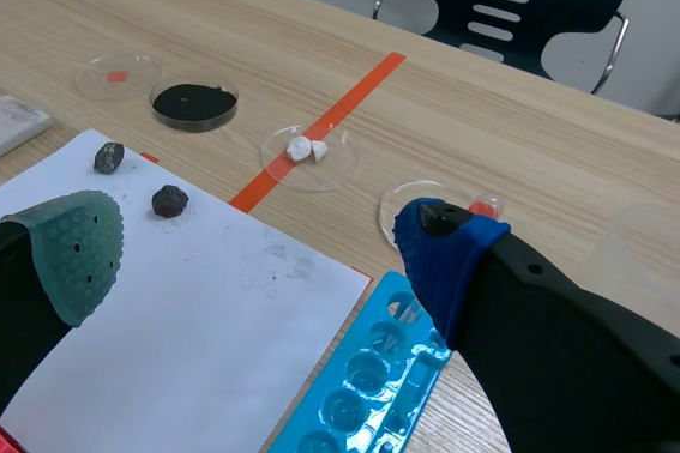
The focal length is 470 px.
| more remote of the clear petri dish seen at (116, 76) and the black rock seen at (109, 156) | the clear petri dish |
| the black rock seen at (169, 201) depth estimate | 369 mm |
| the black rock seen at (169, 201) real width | 27 mm |
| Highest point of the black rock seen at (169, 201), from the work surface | 18 mm |
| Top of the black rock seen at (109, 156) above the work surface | 19 mm |
